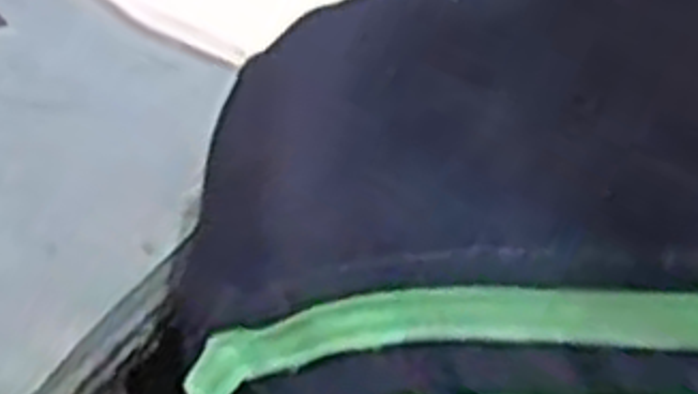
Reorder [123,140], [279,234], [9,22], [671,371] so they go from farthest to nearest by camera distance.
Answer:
[9,22] > [123,140] > [279,234] > [671,371]

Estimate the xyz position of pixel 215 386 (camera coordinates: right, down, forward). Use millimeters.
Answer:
(-31, 43, 318)

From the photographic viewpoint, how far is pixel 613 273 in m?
0.271

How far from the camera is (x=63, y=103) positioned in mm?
397

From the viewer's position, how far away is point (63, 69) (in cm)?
40.8

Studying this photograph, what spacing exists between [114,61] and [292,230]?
0.429 feet

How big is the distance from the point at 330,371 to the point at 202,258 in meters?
0.055

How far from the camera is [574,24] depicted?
0.292 metres

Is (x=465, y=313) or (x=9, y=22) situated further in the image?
(x=9, y=22)

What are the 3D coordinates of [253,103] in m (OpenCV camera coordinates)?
(-0.023, -0.023, 0.340)

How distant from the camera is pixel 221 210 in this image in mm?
332

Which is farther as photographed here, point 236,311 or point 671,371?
point 236,311

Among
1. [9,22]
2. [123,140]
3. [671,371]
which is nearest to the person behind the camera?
[671,371]

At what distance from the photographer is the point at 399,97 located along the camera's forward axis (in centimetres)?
29.0

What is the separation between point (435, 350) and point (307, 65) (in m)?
0.084

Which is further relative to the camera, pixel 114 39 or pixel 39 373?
pixel 114 39

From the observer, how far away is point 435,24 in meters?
0.300

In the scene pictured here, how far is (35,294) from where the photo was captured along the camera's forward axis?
0.345m

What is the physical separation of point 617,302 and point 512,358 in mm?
24

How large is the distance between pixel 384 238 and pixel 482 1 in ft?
0.192

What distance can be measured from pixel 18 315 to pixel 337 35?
0.104 meters

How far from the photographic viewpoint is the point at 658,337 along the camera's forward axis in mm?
270

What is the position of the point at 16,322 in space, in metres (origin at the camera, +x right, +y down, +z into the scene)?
(-0.082, 0.031, 0.338)
